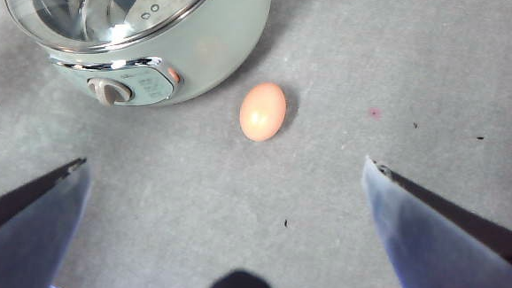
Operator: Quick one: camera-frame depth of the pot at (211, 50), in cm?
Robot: 36.1 centimeters.
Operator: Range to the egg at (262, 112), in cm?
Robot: 37.0 centimeters.
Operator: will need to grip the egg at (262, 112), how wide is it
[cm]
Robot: 4.5 centimeters.
